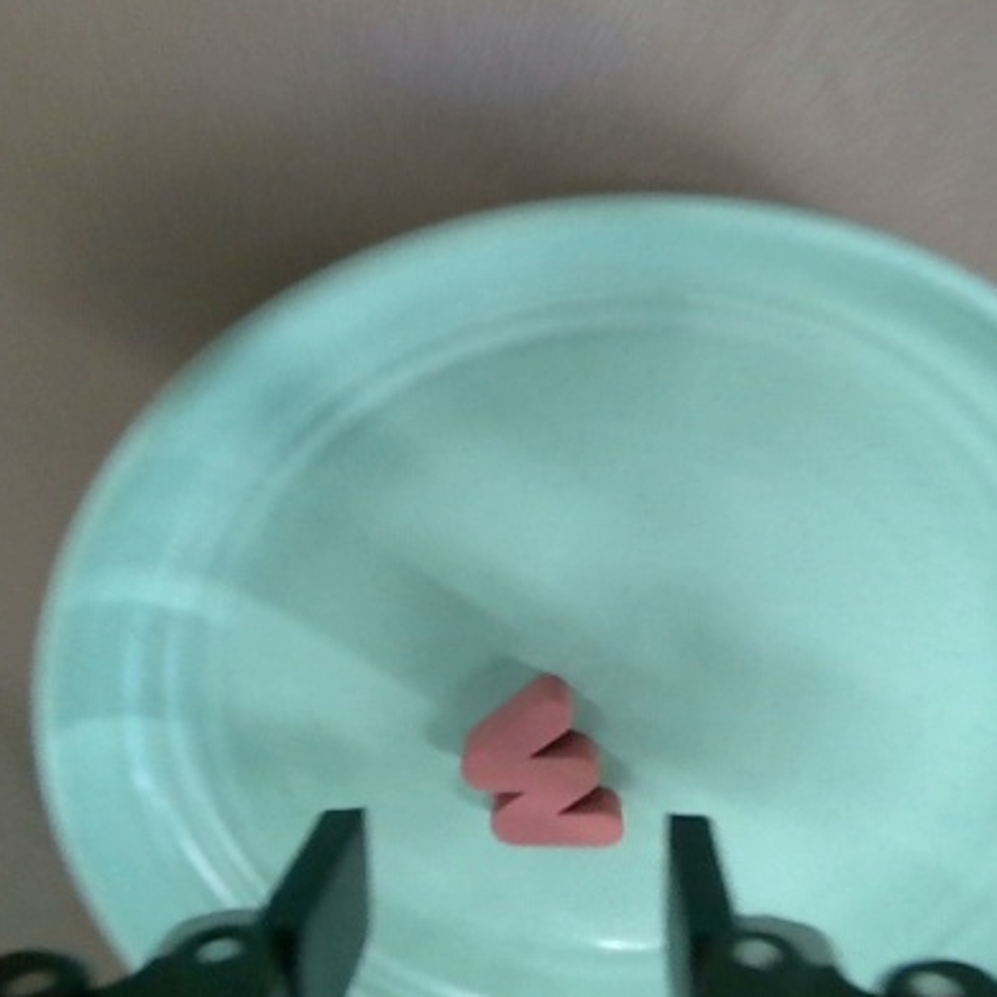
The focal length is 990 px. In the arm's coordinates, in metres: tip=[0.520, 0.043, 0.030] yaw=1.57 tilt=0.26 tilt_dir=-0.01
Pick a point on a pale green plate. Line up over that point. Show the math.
Pale green plate: at (867, 573)
Where the gripper would land: (527, 783)
Error right in the picture ≈ 0.062 m
Error up in the picture ≈ 0.040 m
Picture right, in the arm's axes = (cos(yaw), sin(yaw)) = (cos(1.57), sin(1.57)) = (0.001, 1.000)
Picture up, in the arm's axes = (-sin(yaw), cos(yaw)) = (-1.000, 0.001)
Move = error right × picture right + error up × picture up = 0.062 × (0.001, 1.000) + 0.040 × (-1.000, 0.001) = (-0.040, 0.062) m
Goal = tip + move = (0.520, 0.043) + (-0.040, 0.062) = (0.480, 0.105) m
Distance to move = √((-0.040)² + 0.062²) = 0.074 m
Lined up before the move (within 0.02 m)? 0.074 ≥ 0.02, so no
